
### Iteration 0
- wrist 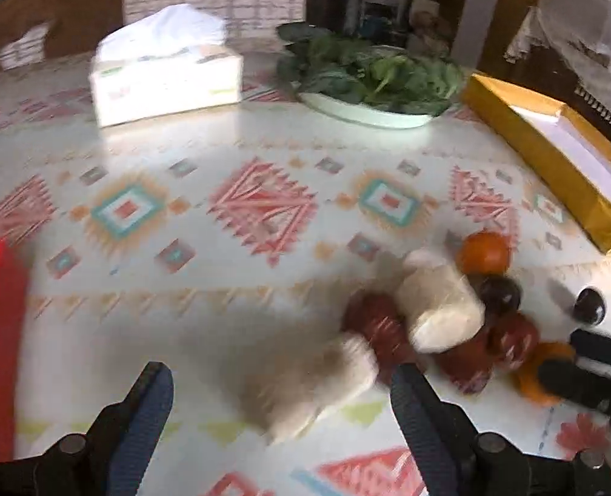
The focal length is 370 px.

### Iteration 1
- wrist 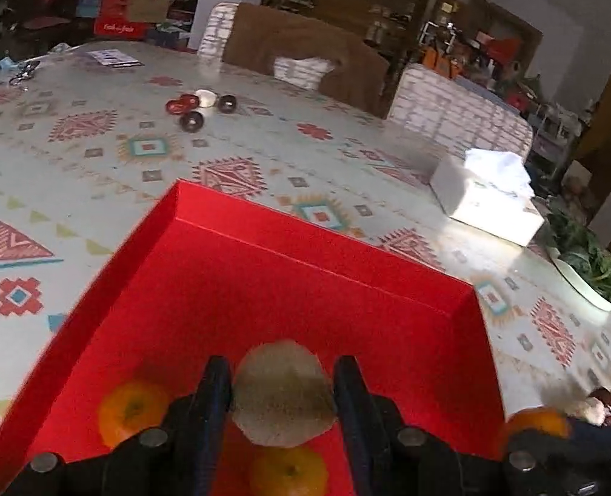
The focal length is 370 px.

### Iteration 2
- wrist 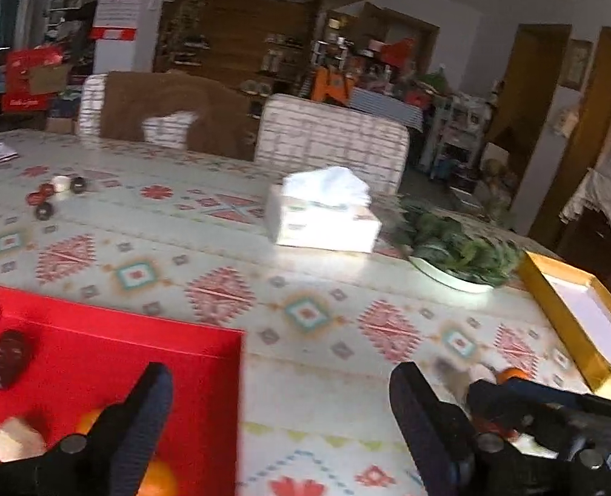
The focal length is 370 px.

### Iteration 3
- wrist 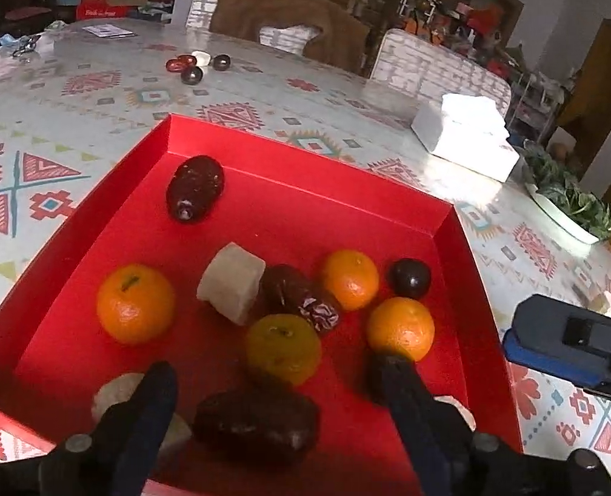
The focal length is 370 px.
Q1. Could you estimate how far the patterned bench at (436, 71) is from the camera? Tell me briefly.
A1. 86.9 cm from the camera.

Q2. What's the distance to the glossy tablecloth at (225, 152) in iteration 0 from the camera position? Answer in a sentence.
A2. The camera is 28.2 cm from the glossy tablecloth at (225, 152) in iteration 0.

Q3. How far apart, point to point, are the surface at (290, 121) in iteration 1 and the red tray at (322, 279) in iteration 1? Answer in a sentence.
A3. The distance is about 31.6 cm.

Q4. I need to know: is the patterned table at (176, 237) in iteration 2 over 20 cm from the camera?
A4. Yes

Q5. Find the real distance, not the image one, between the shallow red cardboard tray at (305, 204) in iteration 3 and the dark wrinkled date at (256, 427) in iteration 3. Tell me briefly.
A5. roughly 18.2 cm

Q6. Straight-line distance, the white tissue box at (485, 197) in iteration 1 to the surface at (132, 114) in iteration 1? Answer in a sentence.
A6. They're about 42.5 cm apart.

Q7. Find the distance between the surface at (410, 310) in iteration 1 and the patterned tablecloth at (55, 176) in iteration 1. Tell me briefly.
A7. Best guess: 30.7 cm.

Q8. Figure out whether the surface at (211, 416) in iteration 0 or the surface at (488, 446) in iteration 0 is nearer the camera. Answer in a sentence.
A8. The surface at (488, 446) in iteration 0 is closer to the camera.

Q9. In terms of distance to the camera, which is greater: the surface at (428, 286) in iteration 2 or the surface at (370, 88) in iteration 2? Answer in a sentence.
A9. The surface at (370, 88) in iteration 2 is deeper.

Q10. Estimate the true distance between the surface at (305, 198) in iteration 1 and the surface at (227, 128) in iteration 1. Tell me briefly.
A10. Roughly 15.2 cm in a straight line.

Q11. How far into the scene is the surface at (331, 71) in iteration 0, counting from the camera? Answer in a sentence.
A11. That's 33.3 cm.

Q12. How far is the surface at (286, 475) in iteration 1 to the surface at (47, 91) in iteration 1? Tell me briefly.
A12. Somewhere around 52.7 cm.

